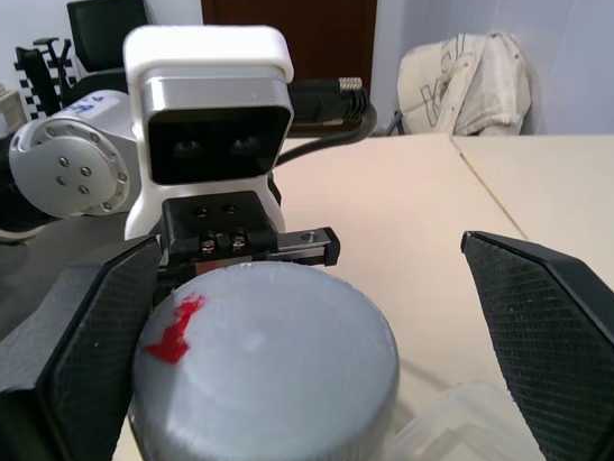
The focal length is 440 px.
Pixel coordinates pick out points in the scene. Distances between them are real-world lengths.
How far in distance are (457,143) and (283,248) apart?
0.555m

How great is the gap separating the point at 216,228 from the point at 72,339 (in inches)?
3.45

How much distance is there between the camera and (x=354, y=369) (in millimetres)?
76

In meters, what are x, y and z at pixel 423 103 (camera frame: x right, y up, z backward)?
(0.347, 0.379, -1.328)

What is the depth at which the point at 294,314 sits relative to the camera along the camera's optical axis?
83 millimetres

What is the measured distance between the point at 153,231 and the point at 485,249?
0.114 meters

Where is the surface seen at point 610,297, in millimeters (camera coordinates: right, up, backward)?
(46, -10, -69)

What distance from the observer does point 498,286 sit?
8.9 centimetres

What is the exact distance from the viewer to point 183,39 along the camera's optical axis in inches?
4.58

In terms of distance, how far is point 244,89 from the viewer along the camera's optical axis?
11.9cm

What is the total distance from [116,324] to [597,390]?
71mm

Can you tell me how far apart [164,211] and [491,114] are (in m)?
1.045

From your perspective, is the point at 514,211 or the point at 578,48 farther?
the point at 578,48

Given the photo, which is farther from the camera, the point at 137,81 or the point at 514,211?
the point at 514,211

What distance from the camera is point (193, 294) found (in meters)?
0.087

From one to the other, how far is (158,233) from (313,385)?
0.334ft

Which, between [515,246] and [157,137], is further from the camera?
[157,137]

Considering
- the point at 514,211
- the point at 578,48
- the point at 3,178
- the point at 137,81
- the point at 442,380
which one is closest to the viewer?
the point at 137,81

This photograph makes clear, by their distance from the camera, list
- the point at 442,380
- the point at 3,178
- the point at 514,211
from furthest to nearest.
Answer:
1. the point at 514,211
2. the point at 442,380
3. the point at 3,178

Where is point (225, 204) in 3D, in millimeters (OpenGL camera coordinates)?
(-29, 9, -154)

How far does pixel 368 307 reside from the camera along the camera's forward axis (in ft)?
0.288

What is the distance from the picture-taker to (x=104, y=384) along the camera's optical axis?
64 millimetres

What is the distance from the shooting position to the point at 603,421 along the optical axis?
2.47 inches
